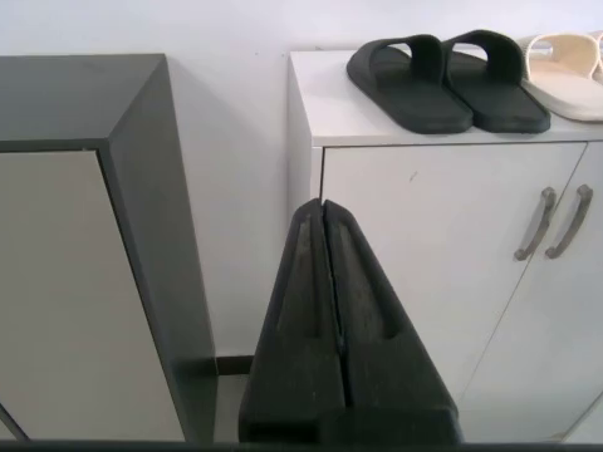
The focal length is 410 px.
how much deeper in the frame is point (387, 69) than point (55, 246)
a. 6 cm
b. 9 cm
b. 9 cm
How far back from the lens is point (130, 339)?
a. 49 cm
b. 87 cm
a. 49 cm
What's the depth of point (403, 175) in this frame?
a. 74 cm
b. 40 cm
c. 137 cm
b. 40 cm
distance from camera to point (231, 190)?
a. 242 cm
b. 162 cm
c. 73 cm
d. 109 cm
c. 73 cm
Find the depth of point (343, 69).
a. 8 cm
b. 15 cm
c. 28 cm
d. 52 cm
d. 52 cm
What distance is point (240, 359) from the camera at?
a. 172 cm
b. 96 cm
b. 96 cm
